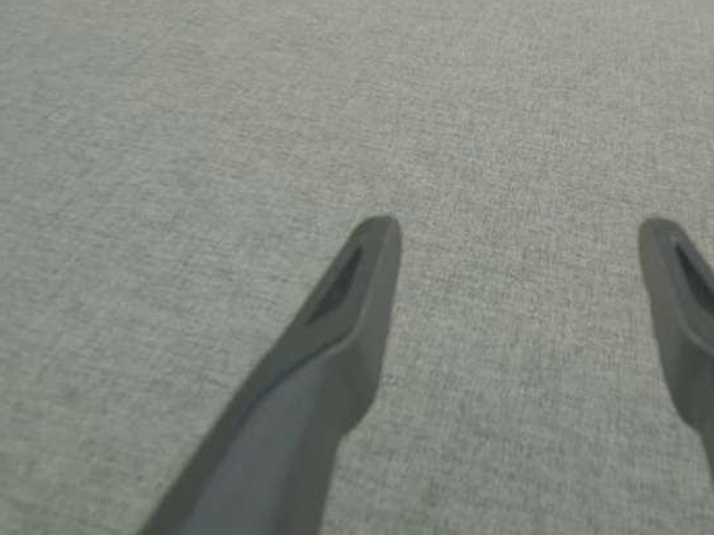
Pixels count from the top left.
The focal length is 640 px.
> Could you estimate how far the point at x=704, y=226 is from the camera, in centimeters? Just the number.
17.3
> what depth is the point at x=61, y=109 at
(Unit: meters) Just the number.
0.231
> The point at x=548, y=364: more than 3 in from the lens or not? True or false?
true
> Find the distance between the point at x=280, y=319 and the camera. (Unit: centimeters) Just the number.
16.8
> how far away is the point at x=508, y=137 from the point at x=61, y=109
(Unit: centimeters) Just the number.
14.5
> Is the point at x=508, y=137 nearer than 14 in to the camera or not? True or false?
true
